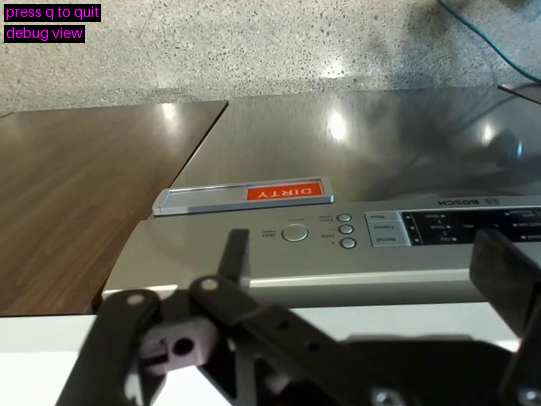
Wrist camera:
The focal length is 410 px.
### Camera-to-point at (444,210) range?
About 345 millimeters

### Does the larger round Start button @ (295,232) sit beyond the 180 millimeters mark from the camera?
Yes

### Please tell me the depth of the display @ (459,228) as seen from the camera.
About 325 millimeters

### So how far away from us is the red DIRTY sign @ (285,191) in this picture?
About 419 millimeters

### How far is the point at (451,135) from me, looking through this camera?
About 593 millimeters

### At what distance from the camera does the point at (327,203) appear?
About 397 millimeters

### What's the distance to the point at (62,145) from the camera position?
About 694 millimeters

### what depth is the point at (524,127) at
About 613 millimeters

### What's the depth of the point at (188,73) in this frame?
About 1016 millimeters

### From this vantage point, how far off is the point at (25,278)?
About 354 millimeters

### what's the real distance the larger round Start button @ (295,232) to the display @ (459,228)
About 130 millimeters

